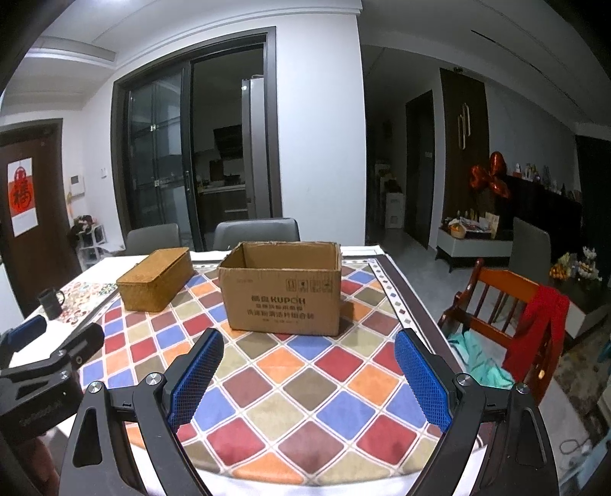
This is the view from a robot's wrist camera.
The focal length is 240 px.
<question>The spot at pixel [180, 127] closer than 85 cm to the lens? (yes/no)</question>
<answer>no</answer>
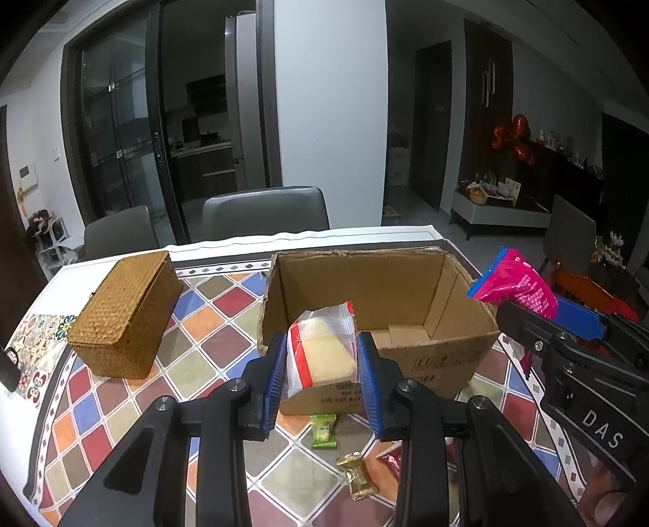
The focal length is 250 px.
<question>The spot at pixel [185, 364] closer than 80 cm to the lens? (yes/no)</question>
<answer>yes</answer>
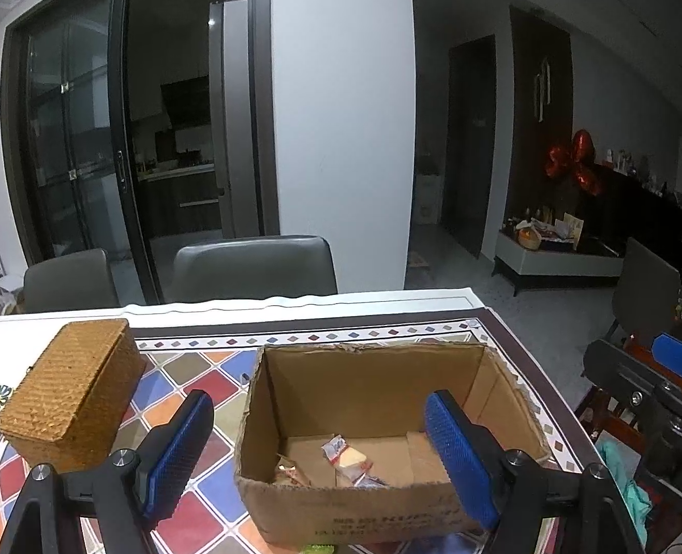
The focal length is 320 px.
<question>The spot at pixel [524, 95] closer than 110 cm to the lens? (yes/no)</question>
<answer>no</answer>
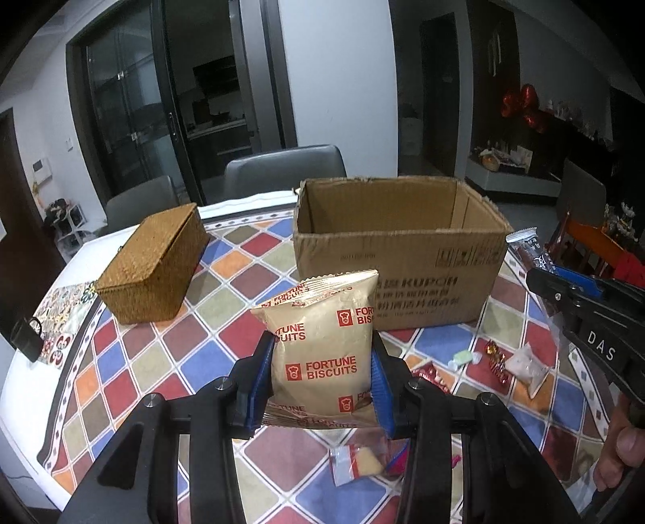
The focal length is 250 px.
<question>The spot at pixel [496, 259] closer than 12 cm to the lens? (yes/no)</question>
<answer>no</answer>
